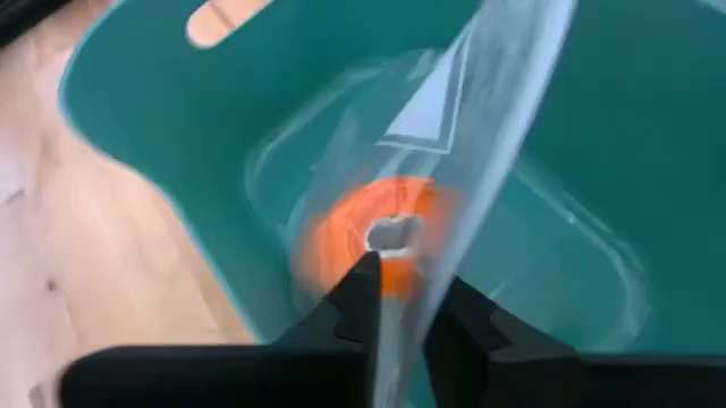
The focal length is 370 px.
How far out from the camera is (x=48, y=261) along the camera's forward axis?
27.1 centimetres

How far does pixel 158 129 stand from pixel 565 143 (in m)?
0.212

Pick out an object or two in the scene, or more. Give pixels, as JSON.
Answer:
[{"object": "orange roll", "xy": [380, 231]}, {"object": "clear plastic bag", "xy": [477, 147]}]

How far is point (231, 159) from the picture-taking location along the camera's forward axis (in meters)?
0.239

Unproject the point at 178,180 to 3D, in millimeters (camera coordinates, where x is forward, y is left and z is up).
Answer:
(188, 96, 12)

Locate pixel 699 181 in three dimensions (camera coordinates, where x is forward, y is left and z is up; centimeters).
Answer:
(14.6, -13.3, 0.9)

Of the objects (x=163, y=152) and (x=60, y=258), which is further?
(x=60, y=258)

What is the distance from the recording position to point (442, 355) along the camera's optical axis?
0.258 feet

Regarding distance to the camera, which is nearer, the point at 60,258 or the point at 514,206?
the point at 514,206

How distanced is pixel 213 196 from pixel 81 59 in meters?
0.087

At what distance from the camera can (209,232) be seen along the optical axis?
17.5 cm

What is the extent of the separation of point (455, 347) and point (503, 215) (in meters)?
0.156

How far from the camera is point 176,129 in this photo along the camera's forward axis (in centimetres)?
19.7

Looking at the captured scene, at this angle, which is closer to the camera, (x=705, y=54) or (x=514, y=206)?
(x=705, y=54)

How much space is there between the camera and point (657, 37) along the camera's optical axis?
4.97 inches

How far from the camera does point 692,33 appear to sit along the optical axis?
117 millimetres

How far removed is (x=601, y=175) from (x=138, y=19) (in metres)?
0.237

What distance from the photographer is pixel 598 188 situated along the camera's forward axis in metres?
0.193
